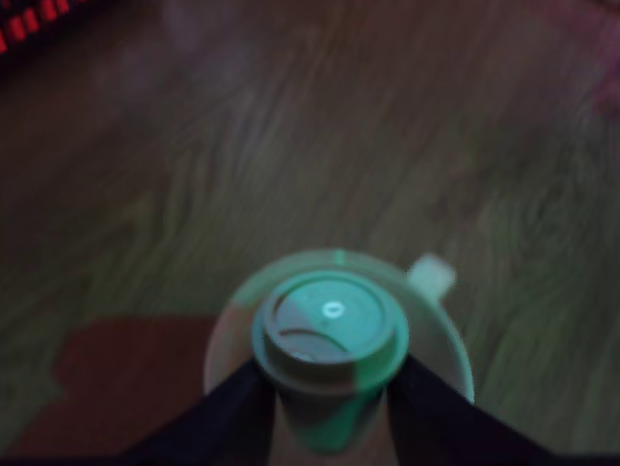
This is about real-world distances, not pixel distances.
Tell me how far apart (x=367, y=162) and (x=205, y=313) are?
0.424 feet

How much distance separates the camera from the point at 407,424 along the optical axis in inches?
3.94

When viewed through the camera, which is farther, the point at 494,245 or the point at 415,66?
the point at 415,66

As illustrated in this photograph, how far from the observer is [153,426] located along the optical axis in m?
0.21

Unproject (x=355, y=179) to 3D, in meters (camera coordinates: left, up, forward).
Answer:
(-0.026, 0.031, 0.289)

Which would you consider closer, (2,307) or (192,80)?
(2,307)

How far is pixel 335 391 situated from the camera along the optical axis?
0.339 feet

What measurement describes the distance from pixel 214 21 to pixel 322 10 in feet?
0.25

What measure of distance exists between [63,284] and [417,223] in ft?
0.60

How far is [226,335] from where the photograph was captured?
0.516ft

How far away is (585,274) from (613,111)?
0.13 meters

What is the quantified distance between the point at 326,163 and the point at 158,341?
0.446 feet

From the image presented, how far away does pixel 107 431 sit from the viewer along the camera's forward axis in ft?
0.69

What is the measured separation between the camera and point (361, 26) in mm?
359

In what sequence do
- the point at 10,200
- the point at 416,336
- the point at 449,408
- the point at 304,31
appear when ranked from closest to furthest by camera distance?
the point at 449,408
the point at 416,336
the point at 10,200
the point at 304,31

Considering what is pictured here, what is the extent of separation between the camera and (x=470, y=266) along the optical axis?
26.5cm

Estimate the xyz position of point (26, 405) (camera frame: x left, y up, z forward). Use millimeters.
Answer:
(121, -74, 211)

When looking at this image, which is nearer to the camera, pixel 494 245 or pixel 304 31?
pixel 494 245

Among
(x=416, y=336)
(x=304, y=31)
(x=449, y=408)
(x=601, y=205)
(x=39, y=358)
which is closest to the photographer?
(x=449, y=408)

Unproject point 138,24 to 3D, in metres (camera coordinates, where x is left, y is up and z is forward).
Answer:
(0.114, 0.138, 0.340)

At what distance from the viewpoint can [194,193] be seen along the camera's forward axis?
0.28 metres

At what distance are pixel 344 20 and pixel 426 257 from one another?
0.19m

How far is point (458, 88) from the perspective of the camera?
33.4cm
